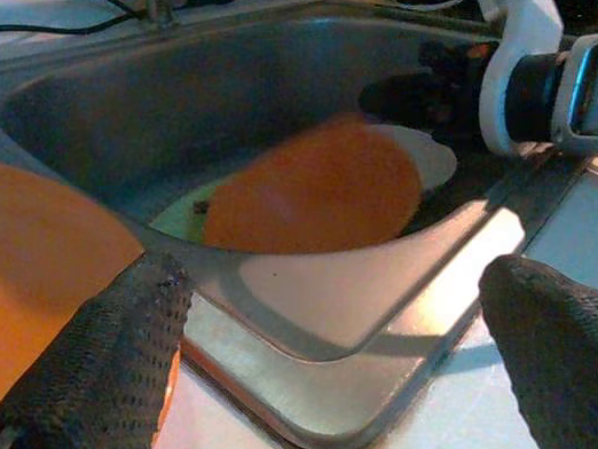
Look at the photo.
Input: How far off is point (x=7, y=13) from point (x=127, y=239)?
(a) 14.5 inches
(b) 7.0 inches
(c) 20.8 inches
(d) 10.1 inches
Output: a
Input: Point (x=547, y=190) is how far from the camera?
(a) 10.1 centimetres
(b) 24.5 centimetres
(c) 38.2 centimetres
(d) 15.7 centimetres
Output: b
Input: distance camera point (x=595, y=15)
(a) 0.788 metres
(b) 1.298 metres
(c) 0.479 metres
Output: c
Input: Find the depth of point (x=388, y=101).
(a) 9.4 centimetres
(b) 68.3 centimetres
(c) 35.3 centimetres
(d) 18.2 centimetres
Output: c
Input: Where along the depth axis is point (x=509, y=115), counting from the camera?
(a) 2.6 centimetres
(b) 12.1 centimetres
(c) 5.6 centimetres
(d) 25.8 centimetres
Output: d
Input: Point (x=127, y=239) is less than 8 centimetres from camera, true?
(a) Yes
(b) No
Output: b
